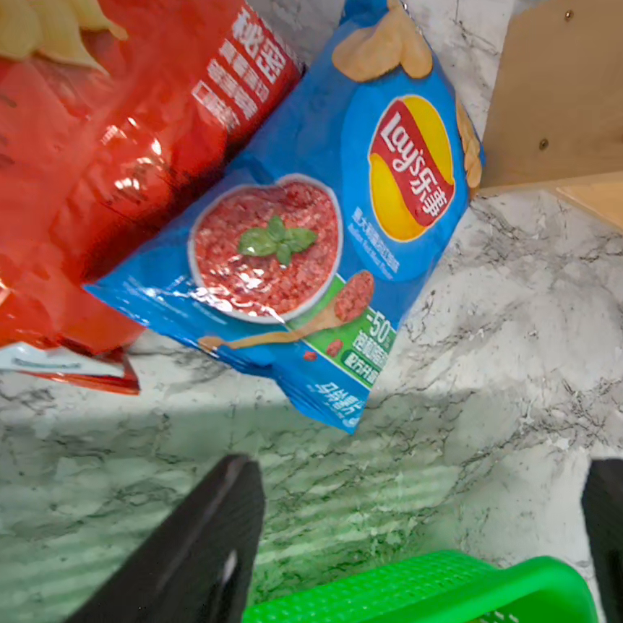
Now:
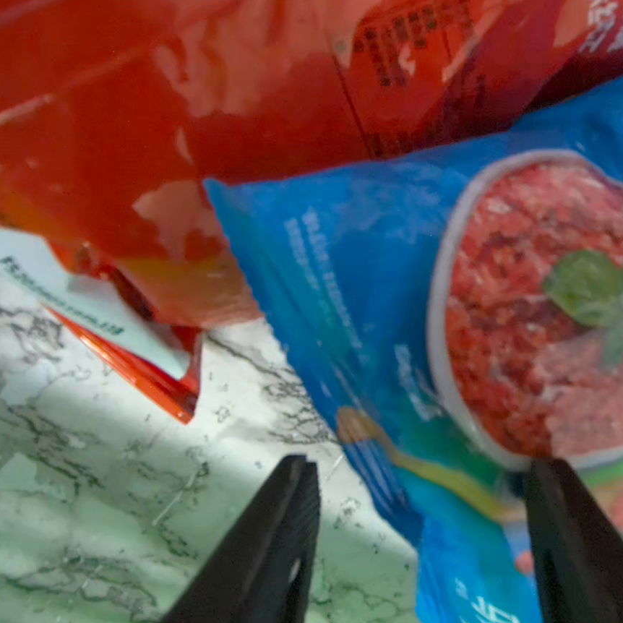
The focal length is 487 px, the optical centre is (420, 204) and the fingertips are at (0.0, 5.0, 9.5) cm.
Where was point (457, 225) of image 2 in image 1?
[191, 248]
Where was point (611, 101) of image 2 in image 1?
[249, 150]
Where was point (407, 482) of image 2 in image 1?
[245, 353]
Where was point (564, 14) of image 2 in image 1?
[205, 129]
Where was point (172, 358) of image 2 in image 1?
[112, 367]
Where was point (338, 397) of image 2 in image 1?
[194, 337]
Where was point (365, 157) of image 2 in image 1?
[149, 236]
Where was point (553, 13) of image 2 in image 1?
[199, 133]
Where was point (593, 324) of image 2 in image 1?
[267, 253]
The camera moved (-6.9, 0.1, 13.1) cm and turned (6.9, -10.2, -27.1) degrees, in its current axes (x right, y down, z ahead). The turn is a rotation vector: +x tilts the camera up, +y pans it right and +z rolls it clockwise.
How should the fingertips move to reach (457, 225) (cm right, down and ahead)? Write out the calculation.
Match in image 1: (191, 248)
Lens distortion: small
Without the rotation = (191, 248) rotated by (-6.9, 10.2, 27.1) degrees = (278, 217)
Disparity in x = 278 - 457 = -179 px
Pixels from centre = 278 - 420 = -142 px
Depth = (focal length * move right - pixels from centre * move ahead) / disparity = (487 * (-6.9) - (-142) * 13.1) / (-179) = (-3360.3 - (-1860.2)) / (-179) = -1500.1 / (-179) = 8.4 cm
Right of the camera = (x - centre x) * depth / focal length = (457 - 420) * 8.4 / 487 = 0.6 cm
Down from the camera = (y - centre y) * depth / focal length = (225 - 204) * 8.4 / 487 = 0.4 cm
From the fingertips = (right, down, depth) - fingertips = (0.6, 0.4, 8.4) - (0.0, 5.0, 9.5) = (0.6, -4.6, -1.1) cm
Would closing now pinch that exact spot? no
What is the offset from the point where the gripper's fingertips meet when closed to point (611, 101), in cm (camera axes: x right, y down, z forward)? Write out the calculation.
Match in image 1: (249, 150)
Lens distortion: small
Without the rotation = (249, 150) rotated by (-6.9, 10.2, 27.1) degrees = (368, 159)
Disparity in x = 368 - 611 = -243 px
Pixels from centre = 368 - 420 = -52 px
Depth = (focal length * move right - pixels from centre * move ahead) / disparity = (487 * (-6.9) - (-52) * 13.1) / (-243) = (-3360.3 - (-681.2)) / (-243) = -2679.1 / (-243) = 11.0 cm
Right of the camera = (x - centre x) * depth / focal length = (611 - 420) * 11.0 / 487 = 4.3 cm
Down from the camera = (y - centre y) * depth / focal length = (101 - 204) * 11.0 / 487 = -2.3 cm
From the fingertips = (right, down, depth) - fingertips = (4.3, -2.3, 11.0) - (0.0, 5.0, 9.5) = (4.3, -7.3, 1.5) cm
Would closing now pinch that exact spot? no
